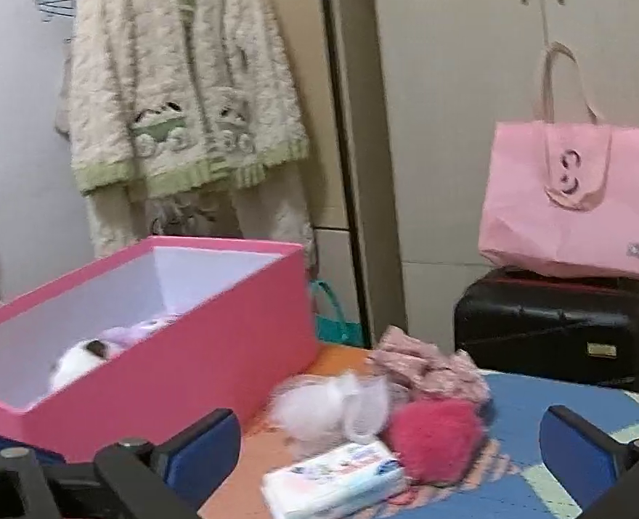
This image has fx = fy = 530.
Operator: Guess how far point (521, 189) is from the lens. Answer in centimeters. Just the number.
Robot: 91.6
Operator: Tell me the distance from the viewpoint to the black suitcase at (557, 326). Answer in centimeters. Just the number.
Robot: 82.9
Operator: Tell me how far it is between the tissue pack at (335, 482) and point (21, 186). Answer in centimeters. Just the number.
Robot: 153.2
